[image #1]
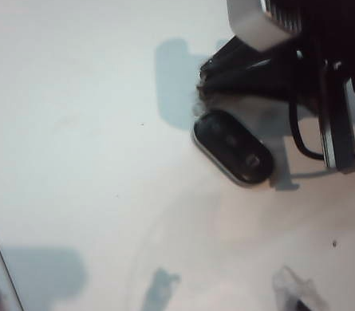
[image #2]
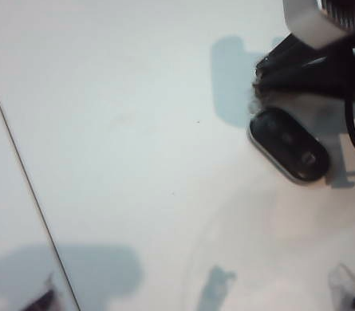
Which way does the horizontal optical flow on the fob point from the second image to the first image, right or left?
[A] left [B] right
[A] left
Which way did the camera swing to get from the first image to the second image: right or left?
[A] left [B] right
[A] left
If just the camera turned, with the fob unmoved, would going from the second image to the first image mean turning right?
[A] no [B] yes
[B] yes
